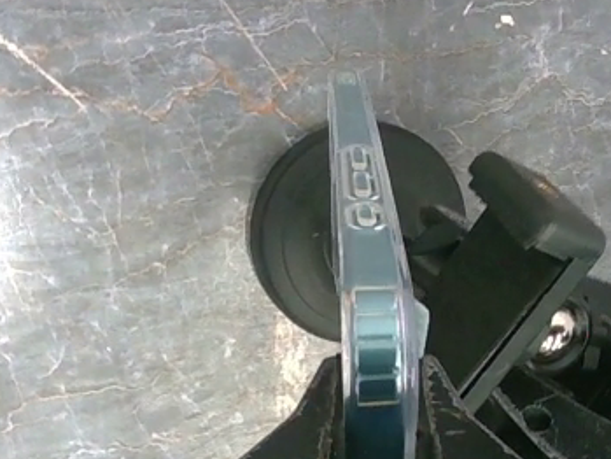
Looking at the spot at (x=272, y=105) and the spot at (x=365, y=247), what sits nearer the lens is the spot at (x=365, y=247).
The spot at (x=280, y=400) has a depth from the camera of 36 cm.
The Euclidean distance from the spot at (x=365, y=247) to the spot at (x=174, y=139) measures 22 cm.
